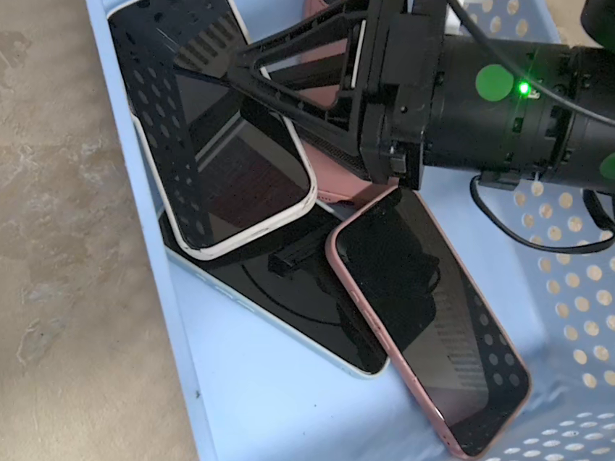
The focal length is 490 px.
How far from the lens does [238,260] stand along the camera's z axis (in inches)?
10.13

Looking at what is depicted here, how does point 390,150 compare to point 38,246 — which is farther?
point 38,246

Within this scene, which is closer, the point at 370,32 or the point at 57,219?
the point at 370,32

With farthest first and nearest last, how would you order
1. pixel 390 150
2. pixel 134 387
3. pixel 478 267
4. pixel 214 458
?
pixel 478 267, pixel 134 387, pixel 390 150, pixel 214 458

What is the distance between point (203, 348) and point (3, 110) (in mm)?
154

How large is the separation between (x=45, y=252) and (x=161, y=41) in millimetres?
126

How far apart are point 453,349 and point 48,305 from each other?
215 mm

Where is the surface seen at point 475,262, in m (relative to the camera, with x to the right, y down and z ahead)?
(0.111, 0.021, 0.319)

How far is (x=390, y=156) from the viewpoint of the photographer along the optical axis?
0.696 ft

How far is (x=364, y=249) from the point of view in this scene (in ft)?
0.910

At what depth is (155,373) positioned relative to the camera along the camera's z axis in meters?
0.240

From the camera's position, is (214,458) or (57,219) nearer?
(214,458)

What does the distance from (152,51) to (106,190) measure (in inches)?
3.10

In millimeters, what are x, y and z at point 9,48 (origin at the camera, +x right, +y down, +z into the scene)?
(-158, -89, 275)

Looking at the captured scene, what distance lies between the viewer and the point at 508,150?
207 millimetres

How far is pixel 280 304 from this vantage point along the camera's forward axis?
25.6 centimetres

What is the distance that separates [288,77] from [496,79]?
0.349ft

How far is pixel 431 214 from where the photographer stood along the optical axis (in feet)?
0.983

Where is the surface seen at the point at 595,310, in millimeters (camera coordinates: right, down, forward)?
(170, 45, 280)

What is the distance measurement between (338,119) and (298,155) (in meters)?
0.058

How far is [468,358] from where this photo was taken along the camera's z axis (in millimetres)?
277

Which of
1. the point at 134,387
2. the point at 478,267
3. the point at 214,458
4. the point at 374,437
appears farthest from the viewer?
the point at 478,267

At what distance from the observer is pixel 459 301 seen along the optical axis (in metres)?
0.287
